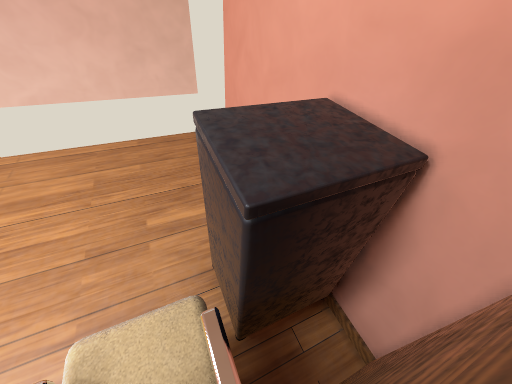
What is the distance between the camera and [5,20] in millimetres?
2531

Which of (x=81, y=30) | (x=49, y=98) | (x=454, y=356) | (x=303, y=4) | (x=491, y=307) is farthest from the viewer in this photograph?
(x=49, y=98)

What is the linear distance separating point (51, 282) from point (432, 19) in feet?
7.129

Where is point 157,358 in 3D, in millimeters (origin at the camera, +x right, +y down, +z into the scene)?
(-300, 507, 662)

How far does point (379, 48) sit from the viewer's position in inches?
28.91

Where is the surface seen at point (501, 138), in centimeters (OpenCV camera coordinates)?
(59.0, -12.9, 52.2)

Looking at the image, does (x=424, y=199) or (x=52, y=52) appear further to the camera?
(x=52, y=52)

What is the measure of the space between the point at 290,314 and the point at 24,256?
178.9 cm

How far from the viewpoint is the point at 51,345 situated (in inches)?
44.30

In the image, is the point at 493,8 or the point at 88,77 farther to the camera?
the point at 88,77

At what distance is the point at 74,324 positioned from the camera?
1.200 metres

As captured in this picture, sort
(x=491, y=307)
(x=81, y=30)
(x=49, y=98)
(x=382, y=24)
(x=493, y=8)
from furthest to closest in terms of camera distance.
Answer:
(x=49, y=98)
(x=81, y=30)
(x=382, y=24)
(x=491, y=307)
(x=493, y=8)

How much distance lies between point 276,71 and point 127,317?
1.694 metres

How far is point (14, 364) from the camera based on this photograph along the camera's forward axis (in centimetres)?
106.1

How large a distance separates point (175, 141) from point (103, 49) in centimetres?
182.1

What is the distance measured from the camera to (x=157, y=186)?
2.059 m

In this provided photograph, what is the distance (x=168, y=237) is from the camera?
1655 mm

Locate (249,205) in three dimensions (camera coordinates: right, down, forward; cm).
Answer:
(-1.3, 2.8, 44.7)

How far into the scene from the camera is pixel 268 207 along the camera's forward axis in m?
0.472

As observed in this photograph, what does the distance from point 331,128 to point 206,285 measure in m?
1.209

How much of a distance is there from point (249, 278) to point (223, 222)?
19.2 centimetres

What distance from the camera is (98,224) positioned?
1.695m
